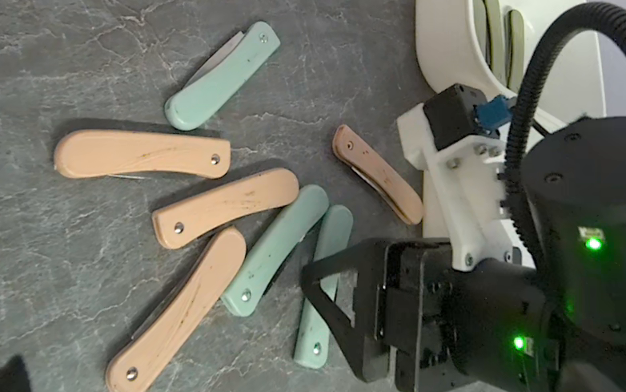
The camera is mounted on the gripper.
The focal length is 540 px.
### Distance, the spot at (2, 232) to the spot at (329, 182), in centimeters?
About 21.1 cm.

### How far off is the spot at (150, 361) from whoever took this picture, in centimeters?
About 28.1 cm.

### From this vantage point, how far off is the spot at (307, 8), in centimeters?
About 38.4 cm.

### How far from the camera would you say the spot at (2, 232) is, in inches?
About 9.5 in.

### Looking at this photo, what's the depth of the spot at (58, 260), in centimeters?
About 25.9 cm.

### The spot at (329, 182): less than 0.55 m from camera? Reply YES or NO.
YES.

